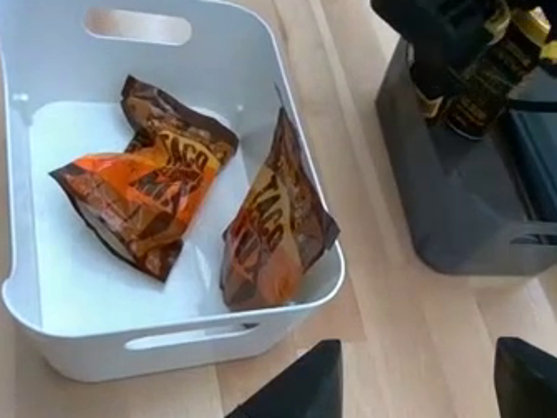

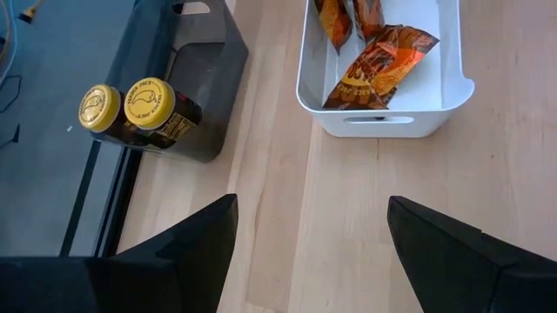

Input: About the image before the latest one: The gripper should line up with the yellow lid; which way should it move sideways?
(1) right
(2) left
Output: 1
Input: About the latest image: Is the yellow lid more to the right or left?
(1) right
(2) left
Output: 2
